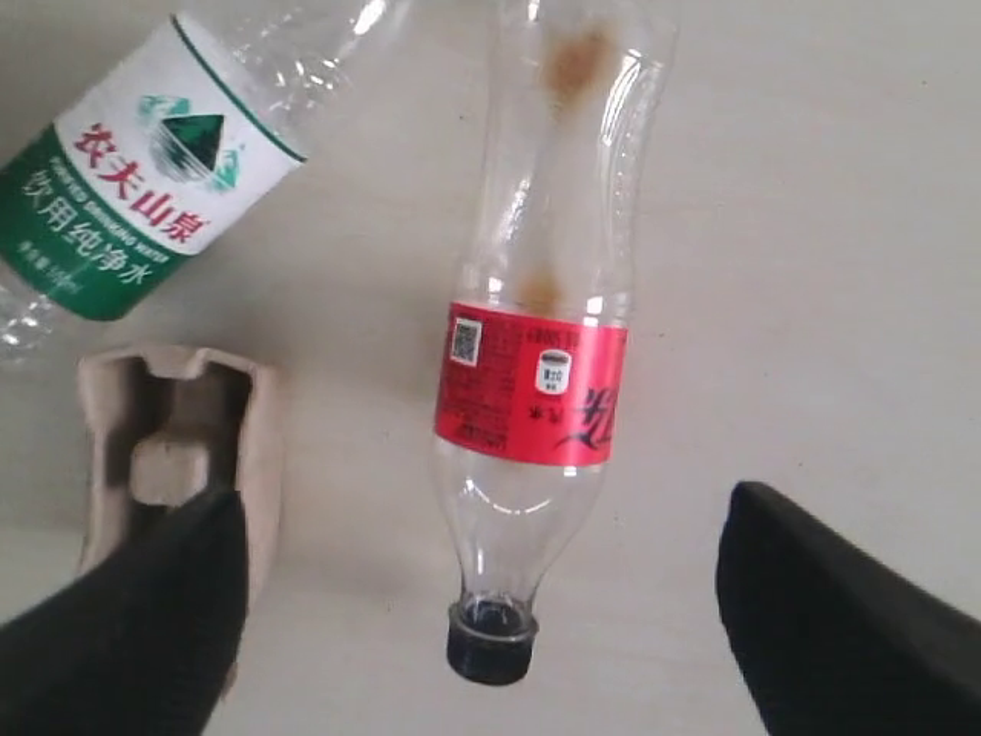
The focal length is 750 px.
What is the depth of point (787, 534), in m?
0.10
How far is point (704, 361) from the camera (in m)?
0.29
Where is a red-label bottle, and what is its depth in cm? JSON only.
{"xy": [529, 399], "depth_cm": 23.2}
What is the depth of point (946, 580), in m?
0.28
